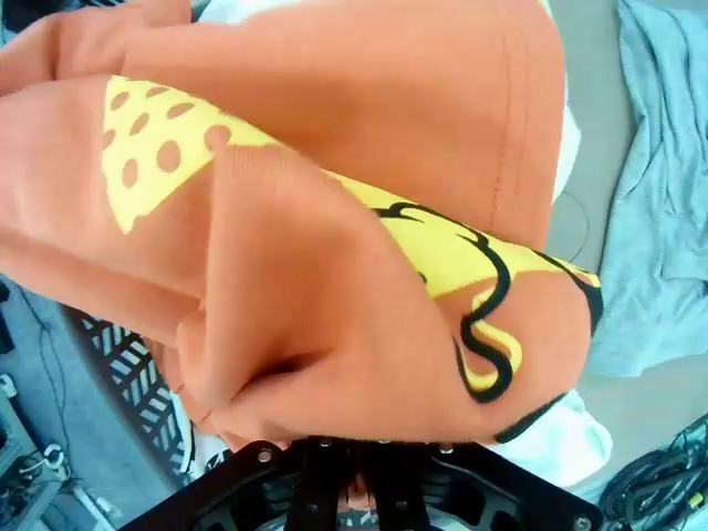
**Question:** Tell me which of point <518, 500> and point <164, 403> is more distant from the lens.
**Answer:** Point <164, 403>.

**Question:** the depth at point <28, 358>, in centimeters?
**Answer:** 126.0 centimetres.

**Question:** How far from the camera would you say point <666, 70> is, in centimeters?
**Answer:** 22.5 centimetres.

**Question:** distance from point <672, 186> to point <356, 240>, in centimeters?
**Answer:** 33.8 centimetres.

